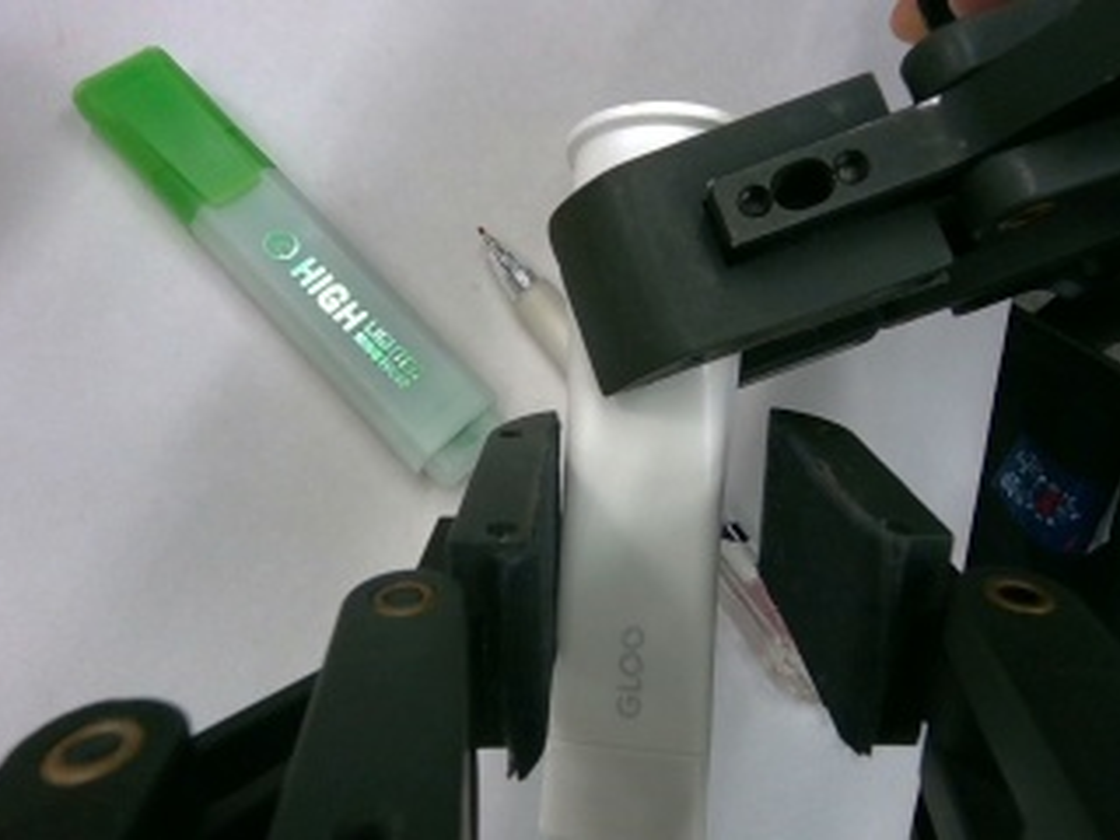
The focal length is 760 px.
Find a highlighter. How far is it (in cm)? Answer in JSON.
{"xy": [407, 386], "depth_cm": 16.6}
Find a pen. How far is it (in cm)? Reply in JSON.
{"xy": [544, 309], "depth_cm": 18.6}
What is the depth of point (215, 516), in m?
0.16
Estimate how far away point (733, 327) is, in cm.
8.1
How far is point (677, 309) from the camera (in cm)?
8.2
